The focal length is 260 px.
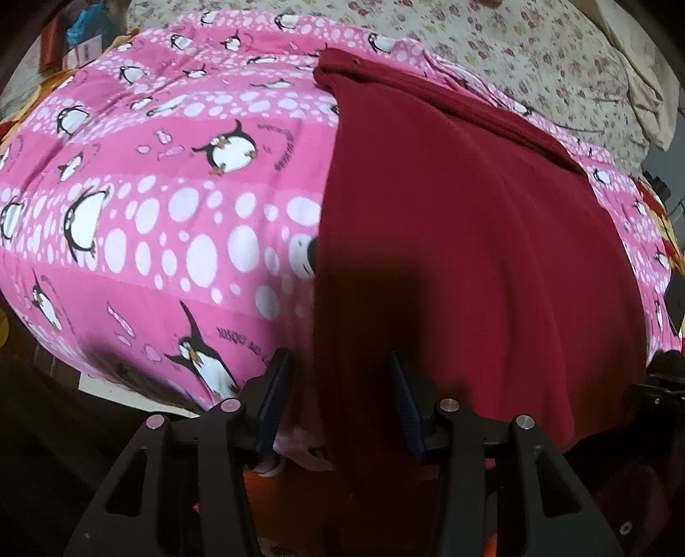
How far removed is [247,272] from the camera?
0.115 metres

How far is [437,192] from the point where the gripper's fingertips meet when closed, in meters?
0.103

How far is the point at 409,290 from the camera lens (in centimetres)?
11.5

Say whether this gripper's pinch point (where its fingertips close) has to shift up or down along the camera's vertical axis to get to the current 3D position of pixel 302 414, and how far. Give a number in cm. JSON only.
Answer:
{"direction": "down", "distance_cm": 2.6}

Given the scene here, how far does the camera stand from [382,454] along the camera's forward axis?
0.098m

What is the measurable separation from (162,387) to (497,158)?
1.060 feet

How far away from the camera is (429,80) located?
35.1 cm

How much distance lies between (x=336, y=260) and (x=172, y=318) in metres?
0.088

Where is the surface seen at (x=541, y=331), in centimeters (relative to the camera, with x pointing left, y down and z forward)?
(-10.5, 2.3, 10.9)

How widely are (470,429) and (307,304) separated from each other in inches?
3.32

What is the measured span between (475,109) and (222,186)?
0.280 m

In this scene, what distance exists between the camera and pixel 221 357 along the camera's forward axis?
0.384 ft

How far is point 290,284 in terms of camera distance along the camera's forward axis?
0.118 metres

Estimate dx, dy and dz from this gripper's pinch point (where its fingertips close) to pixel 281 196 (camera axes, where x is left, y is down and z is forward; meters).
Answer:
(0.032, -0.083, 0.000)

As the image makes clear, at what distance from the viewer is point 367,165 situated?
136 millimetres

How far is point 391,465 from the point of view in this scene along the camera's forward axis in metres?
0.097

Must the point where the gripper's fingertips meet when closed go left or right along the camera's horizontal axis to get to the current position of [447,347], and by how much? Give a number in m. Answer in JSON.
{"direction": "right", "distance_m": 0.047}

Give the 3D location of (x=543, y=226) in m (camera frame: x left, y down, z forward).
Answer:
(-0.152, -0.046, 0.152)

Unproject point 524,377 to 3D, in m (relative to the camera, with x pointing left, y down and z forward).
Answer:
(-0.091, 0.045, 0.104)

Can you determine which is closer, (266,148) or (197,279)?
(197,279)

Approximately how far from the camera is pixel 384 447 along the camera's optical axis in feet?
0.322

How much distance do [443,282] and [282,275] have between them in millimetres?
75

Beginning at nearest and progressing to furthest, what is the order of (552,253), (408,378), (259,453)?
1. (259,453)
2. (408,378)
3. (552,253)

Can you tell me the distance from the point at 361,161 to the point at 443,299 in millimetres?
87

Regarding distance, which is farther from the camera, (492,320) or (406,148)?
(406,148)

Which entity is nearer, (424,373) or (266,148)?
(424,373)

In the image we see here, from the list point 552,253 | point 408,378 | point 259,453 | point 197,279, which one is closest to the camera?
point 259,453
